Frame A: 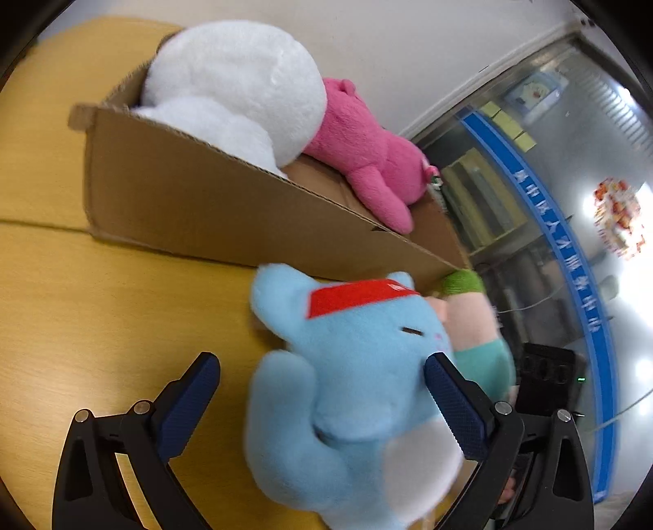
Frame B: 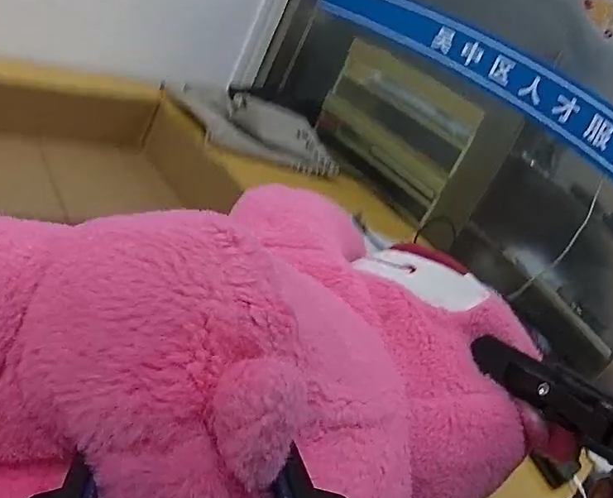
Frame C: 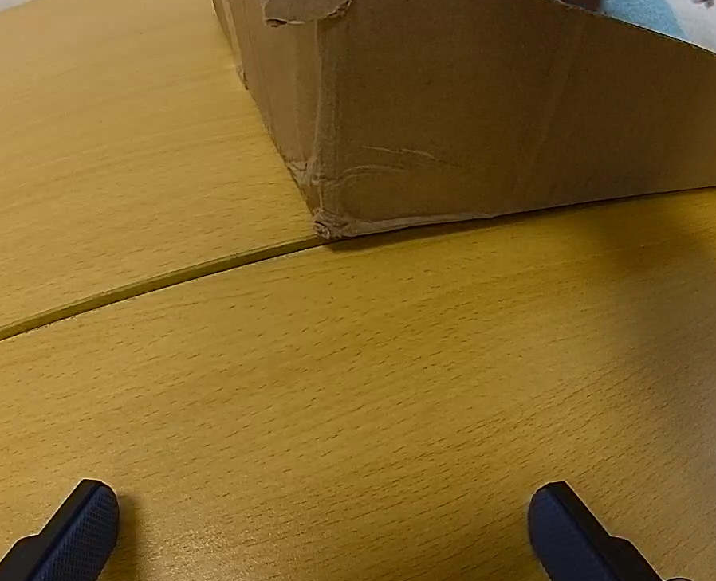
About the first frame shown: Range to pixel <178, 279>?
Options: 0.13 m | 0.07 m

0.13 m

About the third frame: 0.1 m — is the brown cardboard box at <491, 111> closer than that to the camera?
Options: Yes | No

No

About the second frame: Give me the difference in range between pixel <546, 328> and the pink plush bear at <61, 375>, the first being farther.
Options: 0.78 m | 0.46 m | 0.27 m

0.78 m

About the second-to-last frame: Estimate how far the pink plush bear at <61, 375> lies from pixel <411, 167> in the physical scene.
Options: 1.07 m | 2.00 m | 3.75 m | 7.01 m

1.07 m

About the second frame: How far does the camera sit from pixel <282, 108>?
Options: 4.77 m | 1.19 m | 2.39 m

1.19 m

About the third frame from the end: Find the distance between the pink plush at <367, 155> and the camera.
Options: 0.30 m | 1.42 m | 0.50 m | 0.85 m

0.30 m

